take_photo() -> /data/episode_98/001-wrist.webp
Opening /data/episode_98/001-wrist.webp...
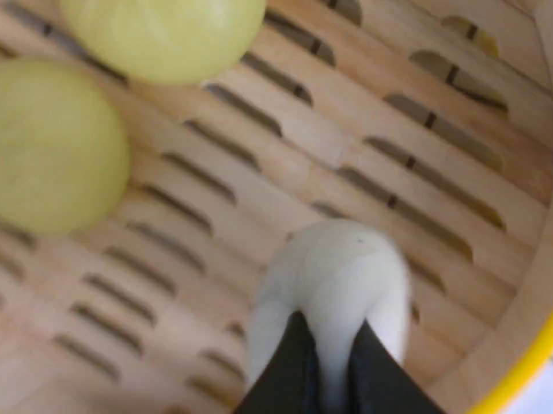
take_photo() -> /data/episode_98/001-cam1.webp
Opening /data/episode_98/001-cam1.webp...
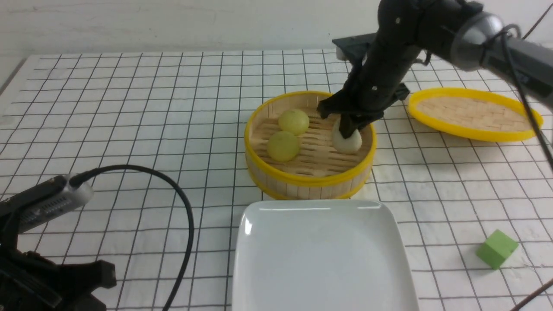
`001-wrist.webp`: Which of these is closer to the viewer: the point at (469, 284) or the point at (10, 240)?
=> the point at (469, 284)
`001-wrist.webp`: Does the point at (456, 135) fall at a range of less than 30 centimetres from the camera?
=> yes
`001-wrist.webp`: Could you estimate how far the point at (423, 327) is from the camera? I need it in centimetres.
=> 18.4 centimetres
